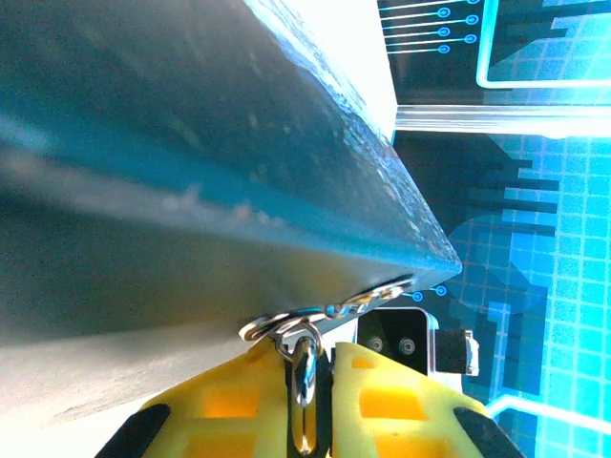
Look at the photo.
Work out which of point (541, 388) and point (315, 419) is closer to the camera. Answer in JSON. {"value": "point (315, 419)"}
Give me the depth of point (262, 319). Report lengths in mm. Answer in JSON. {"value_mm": 72}
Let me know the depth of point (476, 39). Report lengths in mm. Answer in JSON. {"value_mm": 571}
